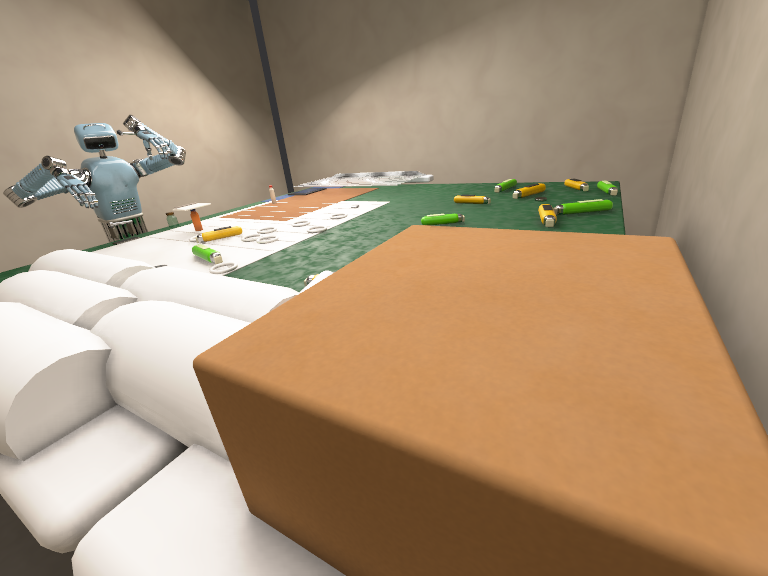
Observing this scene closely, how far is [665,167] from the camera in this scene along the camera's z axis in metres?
2.740

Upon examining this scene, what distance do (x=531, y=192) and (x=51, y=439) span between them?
214.4cm

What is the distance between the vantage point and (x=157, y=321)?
564 millimetres

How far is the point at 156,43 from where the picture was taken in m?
3.215

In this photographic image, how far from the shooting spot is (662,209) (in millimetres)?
2786

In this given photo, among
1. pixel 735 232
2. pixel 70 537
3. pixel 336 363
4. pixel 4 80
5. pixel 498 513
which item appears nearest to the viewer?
pixel 498 513

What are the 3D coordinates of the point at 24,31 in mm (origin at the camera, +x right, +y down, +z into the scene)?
(-2552, -1821, 2496)

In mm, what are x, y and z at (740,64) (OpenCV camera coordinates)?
(1542, -967, 1521)

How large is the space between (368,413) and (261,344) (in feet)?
0.418

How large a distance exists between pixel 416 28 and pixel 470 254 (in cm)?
363.2

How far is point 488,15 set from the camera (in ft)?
9.553

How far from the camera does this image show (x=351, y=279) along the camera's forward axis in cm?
40.3

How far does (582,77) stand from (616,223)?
2.055 m

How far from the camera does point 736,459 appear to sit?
0.529 feet

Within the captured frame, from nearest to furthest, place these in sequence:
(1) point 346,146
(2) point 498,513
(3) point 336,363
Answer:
(2) point 498,513 < (3) point 336,363 < (1) point 346,146

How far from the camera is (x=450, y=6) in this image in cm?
301.9

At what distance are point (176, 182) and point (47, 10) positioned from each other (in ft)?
4.646

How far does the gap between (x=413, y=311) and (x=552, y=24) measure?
342.9cm

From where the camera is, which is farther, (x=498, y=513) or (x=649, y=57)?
(x=649, y=57)

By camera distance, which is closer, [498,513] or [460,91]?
[498,513]

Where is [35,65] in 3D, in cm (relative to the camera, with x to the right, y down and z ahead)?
(-254.3, -162.4, 256.5)

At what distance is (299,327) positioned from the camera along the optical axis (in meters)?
0.313

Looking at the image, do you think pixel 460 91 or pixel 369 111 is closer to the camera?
pixel 460 91
